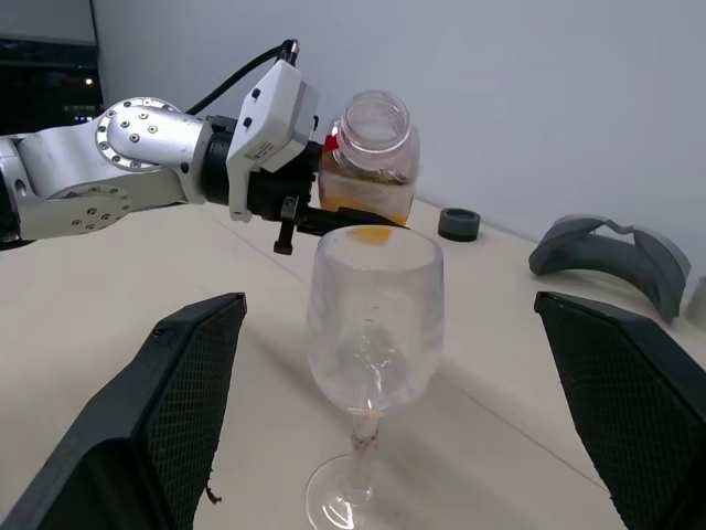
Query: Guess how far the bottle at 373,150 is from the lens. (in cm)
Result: Maybe 24.2 cm.
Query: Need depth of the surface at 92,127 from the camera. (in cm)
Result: About 26.2 cm from the camera.
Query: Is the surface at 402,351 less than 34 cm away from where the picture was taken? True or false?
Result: true
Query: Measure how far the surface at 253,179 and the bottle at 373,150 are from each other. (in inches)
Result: I get 3.0 in.
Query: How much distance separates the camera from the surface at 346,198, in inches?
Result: 10.7 in.
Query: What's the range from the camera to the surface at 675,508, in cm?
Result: About 6.3 cm.
